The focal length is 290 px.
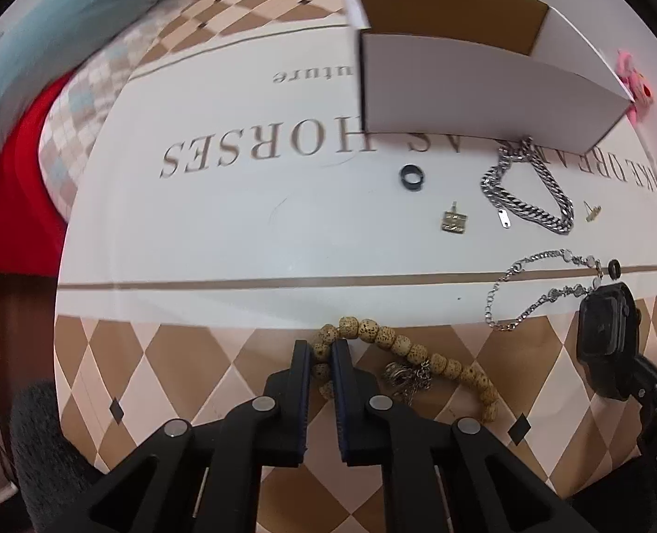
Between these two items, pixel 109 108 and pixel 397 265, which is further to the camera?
pixel 109 108

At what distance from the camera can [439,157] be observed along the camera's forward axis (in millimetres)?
145

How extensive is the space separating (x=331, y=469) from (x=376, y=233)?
0.119 metres

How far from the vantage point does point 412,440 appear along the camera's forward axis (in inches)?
2.41

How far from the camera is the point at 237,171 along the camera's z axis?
0.155 meters

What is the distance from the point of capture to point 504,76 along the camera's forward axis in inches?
3.74

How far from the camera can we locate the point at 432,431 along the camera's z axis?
69 mm

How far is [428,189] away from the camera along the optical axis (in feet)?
0.463

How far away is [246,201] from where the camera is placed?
0.490 ft

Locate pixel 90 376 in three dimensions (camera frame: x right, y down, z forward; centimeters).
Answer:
(-16.4, 7.5, 13.5)

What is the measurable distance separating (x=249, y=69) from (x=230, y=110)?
4.8cm

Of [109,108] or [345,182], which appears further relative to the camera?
[109,108]

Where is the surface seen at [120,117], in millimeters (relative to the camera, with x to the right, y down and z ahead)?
(-195, -144, 190)

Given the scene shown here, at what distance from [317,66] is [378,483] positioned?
10.34 inches

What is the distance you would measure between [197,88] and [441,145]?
190 millimetres

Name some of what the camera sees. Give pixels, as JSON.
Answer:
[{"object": "wooden bead bracelet", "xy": [410, 353]}, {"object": "bedspread", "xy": [93, 105]}]

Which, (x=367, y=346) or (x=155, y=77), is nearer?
(x=367, y=346)

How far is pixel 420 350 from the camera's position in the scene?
0.118m
